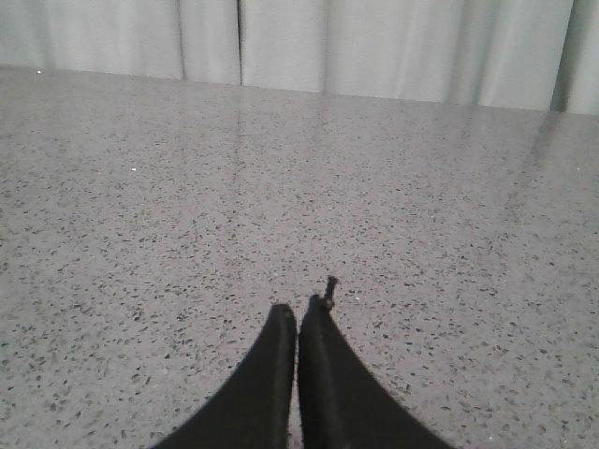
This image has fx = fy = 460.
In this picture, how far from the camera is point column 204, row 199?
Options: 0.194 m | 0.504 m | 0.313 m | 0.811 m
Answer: 0.313 m
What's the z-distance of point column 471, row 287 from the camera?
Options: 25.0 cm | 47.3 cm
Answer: 25.0 cm
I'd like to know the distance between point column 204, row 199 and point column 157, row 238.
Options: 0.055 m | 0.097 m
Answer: 0.055 m
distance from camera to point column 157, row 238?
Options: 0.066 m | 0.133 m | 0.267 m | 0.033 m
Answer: 0.267 m
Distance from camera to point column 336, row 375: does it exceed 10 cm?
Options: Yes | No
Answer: No
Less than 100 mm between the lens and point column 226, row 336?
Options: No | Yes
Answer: No
